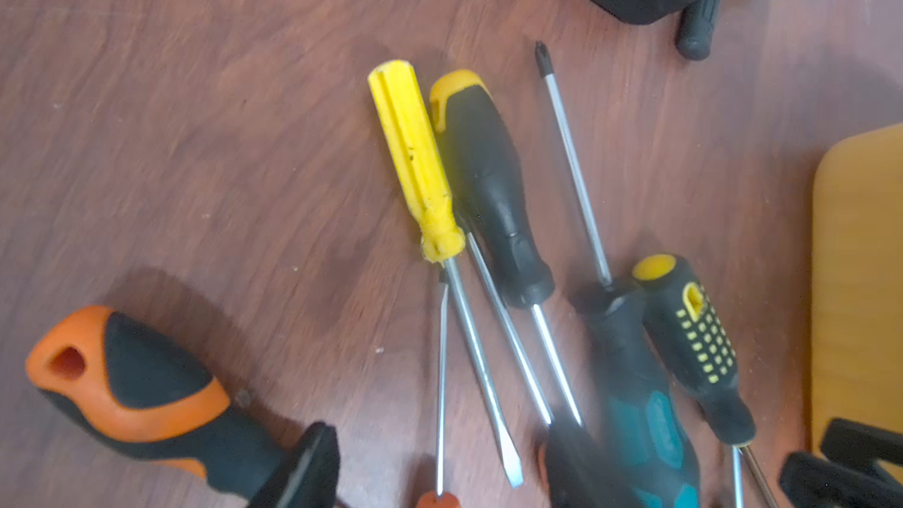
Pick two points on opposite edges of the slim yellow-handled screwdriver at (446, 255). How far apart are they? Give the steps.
Physical size ≈ 16.2 cm
Endpoints: (387, 62), (517, 485)
Size in the image = sqrt((517 - 387)^2 + (485 - 62)^2) = 443 px
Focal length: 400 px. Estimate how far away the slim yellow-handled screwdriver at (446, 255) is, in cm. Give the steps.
Distance from the camera = focal length * physical size / size in the image = 400 * 16.2 / 443 = 14.6 cm
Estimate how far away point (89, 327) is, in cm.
10.1
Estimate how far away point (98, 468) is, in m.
0.118
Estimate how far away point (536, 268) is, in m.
0.154
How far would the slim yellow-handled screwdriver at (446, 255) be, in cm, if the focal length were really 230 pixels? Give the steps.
Distance from the camera = focal length * physical size / size in the image = 230 * 16.2 / 443 = 8.4 cm
